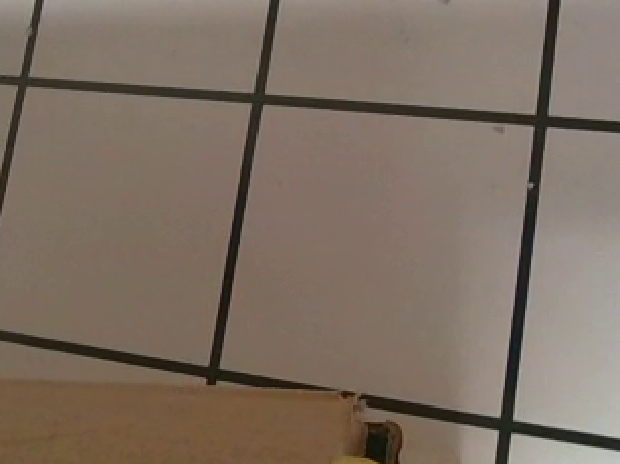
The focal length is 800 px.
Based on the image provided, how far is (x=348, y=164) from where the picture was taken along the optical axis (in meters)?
0.279

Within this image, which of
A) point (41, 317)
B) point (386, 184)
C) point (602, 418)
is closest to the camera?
point (602, 418)

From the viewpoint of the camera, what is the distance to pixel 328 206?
27.9 cm

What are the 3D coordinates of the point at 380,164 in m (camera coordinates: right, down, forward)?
(0.024, -0.023, 0.276)

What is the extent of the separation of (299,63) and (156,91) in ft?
0.185

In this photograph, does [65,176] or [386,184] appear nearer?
[386,184]

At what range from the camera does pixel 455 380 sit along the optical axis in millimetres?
260

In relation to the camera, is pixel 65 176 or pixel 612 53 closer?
pixel 612 53

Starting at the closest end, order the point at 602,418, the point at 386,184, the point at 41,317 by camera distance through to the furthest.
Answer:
the point at 602,418 → the point at 386,184 → the point at 41,317

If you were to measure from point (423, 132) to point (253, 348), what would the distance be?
95mm

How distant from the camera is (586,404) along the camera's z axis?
25.0 centimetres

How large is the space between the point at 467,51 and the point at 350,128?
0.158 feet

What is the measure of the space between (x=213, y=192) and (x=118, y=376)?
7.5 cm

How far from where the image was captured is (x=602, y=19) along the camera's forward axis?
26.6 centimetres

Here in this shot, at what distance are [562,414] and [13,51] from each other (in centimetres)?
24.7

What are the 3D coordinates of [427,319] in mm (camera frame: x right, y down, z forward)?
(39, 29, 265)

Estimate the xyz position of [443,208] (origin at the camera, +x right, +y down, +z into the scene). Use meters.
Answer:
(0.045, -0.008, 0.269)

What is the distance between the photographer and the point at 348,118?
28.2 centimetres

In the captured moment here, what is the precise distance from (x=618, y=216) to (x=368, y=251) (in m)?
0.081

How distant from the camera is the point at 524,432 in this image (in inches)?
9.96

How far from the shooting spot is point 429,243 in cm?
26.9

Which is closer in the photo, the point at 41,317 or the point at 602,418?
the point at 602,418

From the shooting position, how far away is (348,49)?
0.286 m
